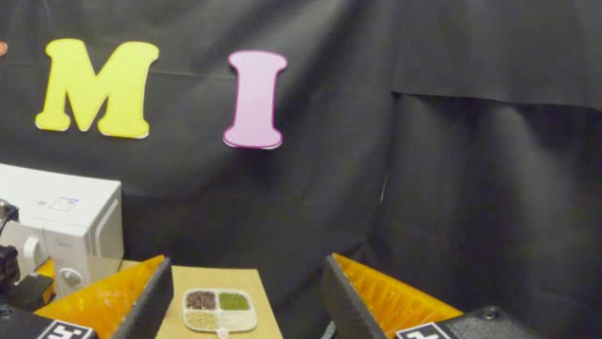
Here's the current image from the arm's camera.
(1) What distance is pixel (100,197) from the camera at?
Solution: 52.9 centimeters
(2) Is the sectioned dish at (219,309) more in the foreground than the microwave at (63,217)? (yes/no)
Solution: No
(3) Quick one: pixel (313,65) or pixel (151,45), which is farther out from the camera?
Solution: Pixel (313,65)
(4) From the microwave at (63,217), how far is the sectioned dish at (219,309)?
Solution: 37.7 centimeters
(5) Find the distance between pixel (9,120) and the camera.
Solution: 54.6 centimeters
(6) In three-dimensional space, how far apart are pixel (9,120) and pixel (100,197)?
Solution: 46.0 centimeters
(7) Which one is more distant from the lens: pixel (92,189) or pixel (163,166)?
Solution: Pixel (163,166)
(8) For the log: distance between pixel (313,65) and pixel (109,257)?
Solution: 78.3 centimeters
